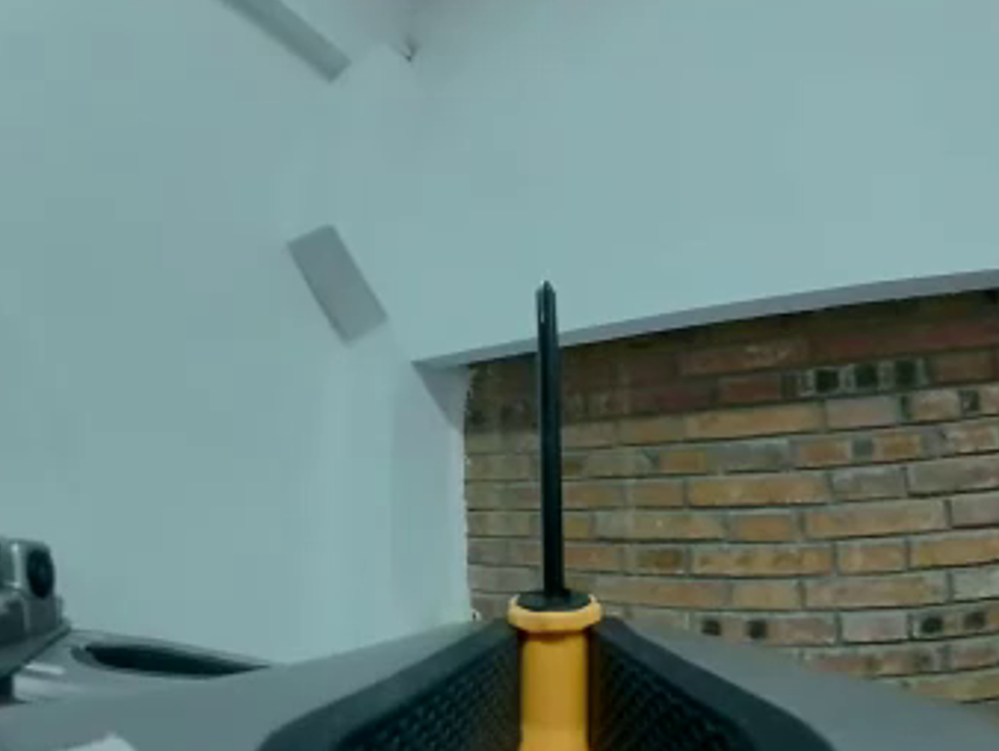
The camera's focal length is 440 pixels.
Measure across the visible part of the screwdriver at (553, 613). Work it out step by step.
Actual span ≈ 2.2 cm
Opposite edges: (509, 613), (601, 613)
Span in the image = 601 − 509 = 92 px
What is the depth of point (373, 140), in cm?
83.2
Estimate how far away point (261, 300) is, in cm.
71.0
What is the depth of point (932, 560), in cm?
56.7
